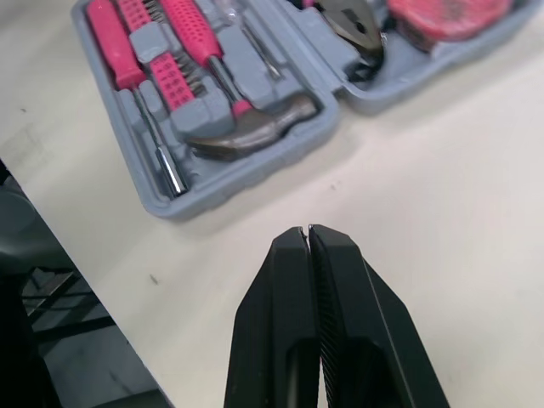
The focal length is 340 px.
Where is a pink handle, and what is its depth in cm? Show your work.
Pixel: (191, 27)
Opposite edges: (177, 36), (205, 20)
Apparent span = √((205 − 177)² + (36 − 20)²) = 32 px
Physical span ≈ 2.1 cm
Depth = focal length × physical span / apparent span = 340 × 2.1 / 32 = 22.3 cm
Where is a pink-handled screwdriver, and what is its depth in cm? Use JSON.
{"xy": [112, 37], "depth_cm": 22.4}
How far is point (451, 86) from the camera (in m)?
0.188
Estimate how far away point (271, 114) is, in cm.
18.6
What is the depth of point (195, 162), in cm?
19.0
